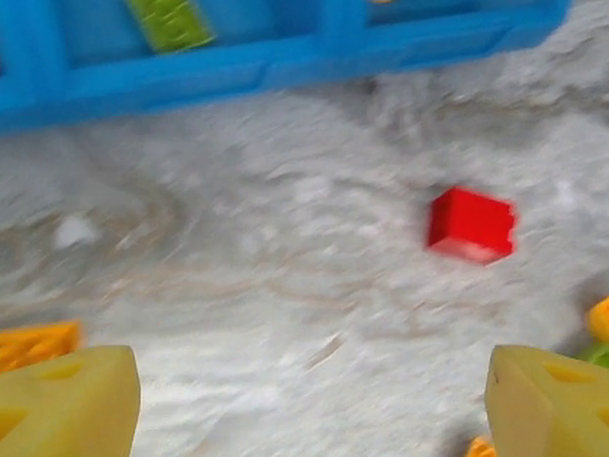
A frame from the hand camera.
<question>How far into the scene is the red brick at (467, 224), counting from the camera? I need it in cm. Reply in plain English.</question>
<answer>The camera is separated from the red brick at (467, 224) by 31.4 cm.</answer>
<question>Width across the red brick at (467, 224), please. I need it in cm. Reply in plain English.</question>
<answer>Width-wise, the red brick at (467, 224) comes in at 4.7 cm.</answer>
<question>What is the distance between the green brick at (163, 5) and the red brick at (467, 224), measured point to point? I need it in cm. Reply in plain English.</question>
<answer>As the crow flies, the green brick at (163, 5) to the red brick at (467, 224) is 21.5 cm.</answer>
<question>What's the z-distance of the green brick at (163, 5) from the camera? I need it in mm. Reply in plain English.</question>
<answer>The green brick at (163, 5) appears at a camera distance of 333 mm.</answer>
